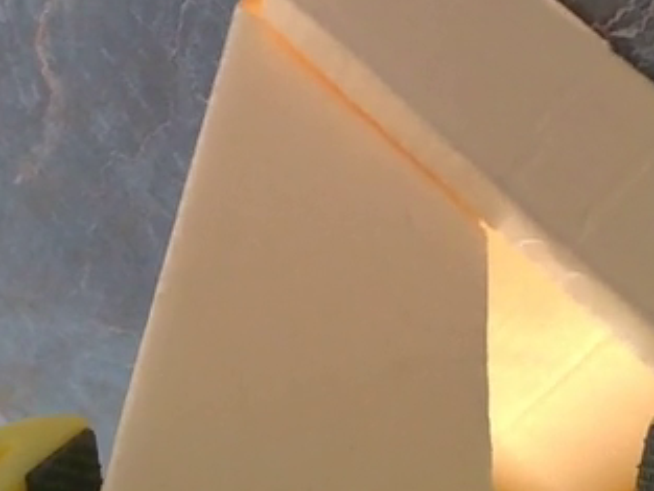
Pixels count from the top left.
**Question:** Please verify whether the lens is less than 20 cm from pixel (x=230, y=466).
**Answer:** yes

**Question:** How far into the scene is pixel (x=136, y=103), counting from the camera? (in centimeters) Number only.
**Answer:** 24.7

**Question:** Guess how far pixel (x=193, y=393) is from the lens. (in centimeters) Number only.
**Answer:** 8.8

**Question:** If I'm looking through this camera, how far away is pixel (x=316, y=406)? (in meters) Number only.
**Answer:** 0.091

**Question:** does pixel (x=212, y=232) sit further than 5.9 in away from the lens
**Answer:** no

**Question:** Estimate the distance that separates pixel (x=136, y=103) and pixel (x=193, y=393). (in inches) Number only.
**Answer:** 6.9

